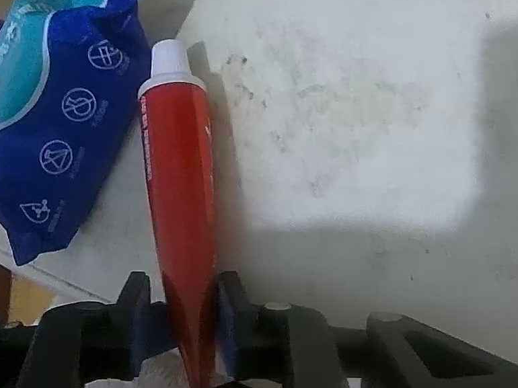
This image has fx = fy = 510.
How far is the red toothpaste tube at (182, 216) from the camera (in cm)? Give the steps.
Physical size ≈ 1.9 cm
Endpoints: (152, 218), (214, 214)
Apparent size = √((214 − 152)² + (218 − 214)²) = 62 px
Distance = focal length × physical size ÷ apparent size = 510 × 1.9 ÷ 62 = 15.6 cm
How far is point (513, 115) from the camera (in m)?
0.117
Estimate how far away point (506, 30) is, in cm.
12.1
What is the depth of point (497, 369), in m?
0.065
